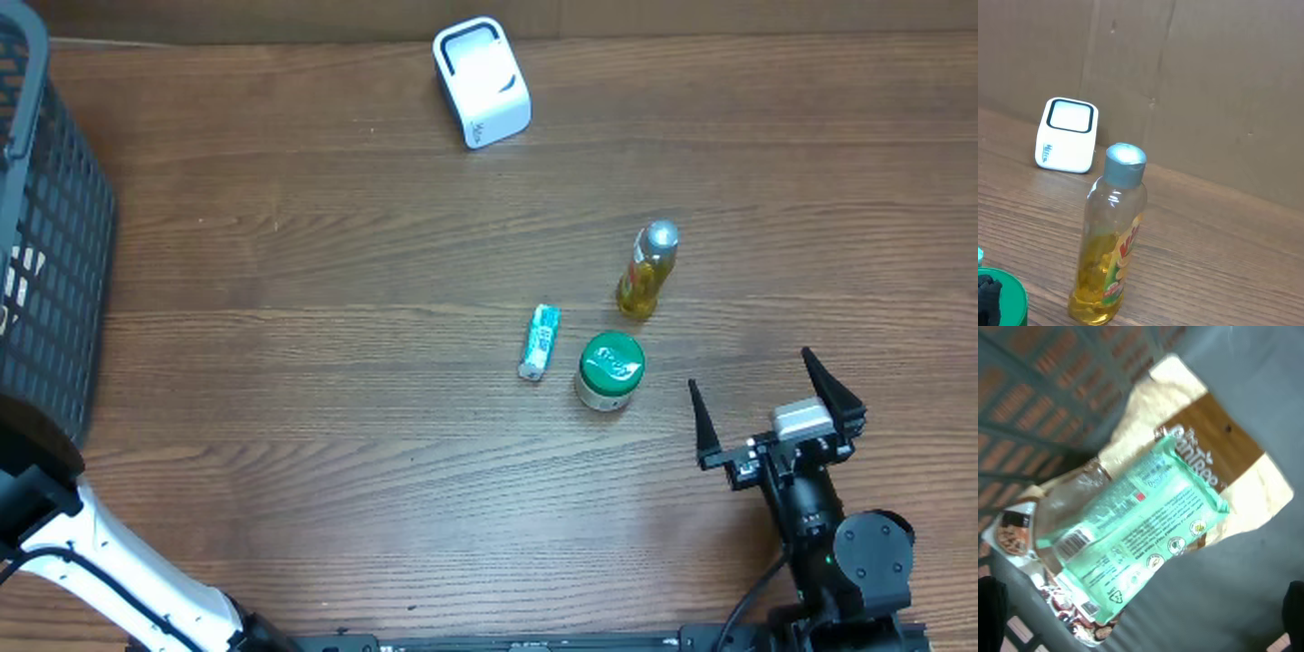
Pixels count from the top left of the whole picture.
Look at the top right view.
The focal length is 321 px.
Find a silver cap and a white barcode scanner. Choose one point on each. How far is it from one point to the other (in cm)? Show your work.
Silver cap: pixel (1125, 167), depth ≈ 23.1 cm
White barcode scanner: pixel (1065, 135), depth ≈ 50.6 cm
Offset across the image ≈ 14.3 cm
Depth offset = 50.6 − 23.1 = 27.5 cm
Straight-line distance = √(offset across the image² + depth offset²) = √(14.3² + 27.5²) = 31.0 cm
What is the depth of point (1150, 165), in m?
0.640
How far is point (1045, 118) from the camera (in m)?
0.520
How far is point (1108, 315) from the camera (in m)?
0.288
